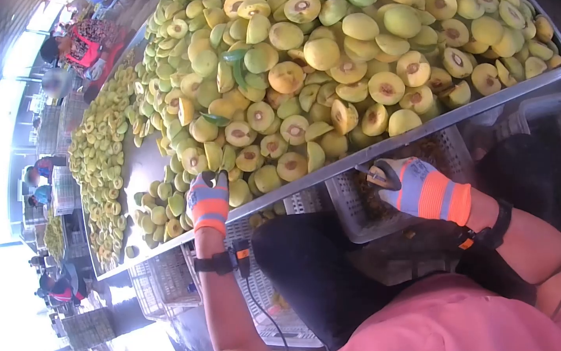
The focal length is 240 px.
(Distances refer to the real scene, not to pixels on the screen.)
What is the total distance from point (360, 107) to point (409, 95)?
0.318 ft

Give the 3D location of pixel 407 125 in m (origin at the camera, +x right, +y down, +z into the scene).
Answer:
(0.188, -0.079, 0.322)

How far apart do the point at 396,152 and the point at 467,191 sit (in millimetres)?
519

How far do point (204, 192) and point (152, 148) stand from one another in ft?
1.810

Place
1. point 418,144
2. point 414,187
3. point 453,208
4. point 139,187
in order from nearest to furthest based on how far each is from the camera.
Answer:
point 453,208 < point 414,187 < point 418,144 < point 139,187

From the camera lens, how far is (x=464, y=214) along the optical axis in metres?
0.232

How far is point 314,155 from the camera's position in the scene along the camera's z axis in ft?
1.414

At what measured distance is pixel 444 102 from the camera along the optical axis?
13.28 inches

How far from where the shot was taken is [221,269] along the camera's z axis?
0.370 metres

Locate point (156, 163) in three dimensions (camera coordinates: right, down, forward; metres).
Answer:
(-0.449, -0.049, 0.791)

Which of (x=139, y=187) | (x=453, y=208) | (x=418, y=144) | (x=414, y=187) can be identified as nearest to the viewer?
(x=453, y=208)

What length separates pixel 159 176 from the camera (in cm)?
77.4

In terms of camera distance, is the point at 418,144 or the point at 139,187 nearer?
the point at 418,144

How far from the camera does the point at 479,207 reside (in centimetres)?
22.1

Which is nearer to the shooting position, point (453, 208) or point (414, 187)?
point (453, 208)

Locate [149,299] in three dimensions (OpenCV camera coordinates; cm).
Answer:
(-87.2, 76.5, 124.0)

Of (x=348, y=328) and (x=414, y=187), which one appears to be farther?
(x=348, y=328)

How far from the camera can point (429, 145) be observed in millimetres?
662

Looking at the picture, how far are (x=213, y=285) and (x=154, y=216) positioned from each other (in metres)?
0.473

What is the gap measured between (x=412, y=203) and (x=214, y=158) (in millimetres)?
380

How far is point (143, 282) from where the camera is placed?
1.279m

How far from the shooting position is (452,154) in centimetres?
53.6

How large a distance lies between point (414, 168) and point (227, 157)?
1.219ft
